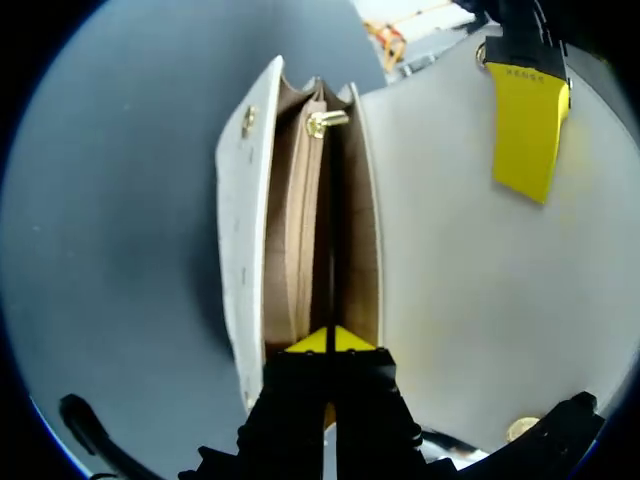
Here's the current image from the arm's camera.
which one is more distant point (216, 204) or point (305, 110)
point (216, 204)

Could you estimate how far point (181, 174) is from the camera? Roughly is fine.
14 cm

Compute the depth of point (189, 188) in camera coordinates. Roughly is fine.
14 cm

